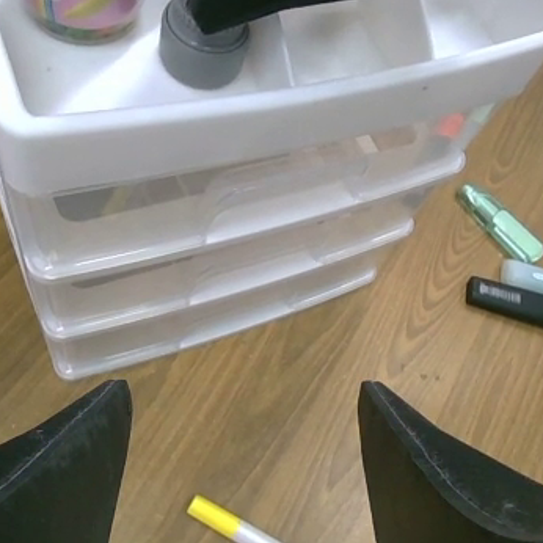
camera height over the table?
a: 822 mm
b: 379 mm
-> b
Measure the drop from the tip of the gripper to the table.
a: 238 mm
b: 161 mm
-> a
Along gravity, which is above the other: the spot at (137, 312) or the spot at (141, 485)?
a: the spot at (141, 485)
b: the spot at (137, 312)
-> b
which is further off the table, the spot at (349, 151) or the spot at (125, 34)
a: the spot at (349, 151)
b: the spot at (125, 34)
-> b
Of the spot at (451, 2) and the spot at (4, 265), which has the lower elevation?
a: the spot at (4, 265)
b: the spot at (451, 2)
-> a
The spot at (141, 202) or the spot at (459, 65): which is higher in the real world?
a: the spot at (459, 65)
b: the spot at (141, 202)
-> a
